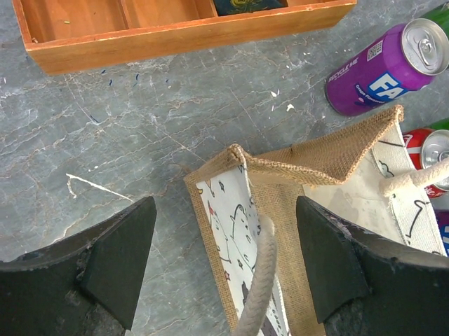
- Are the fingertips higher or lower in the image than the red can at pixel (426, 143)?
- lower
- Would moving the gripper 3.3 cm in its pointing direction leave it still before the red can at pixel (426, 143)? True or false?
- true
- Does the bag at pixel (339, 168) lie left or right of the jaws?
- right
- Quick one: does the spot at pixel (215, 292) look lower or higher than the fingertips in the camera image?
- lower
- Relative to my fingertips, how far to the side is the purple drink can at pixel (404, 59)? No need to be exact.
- right: 16 cm
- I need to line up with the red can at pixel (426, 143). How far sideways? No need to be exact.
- right: 17 cm
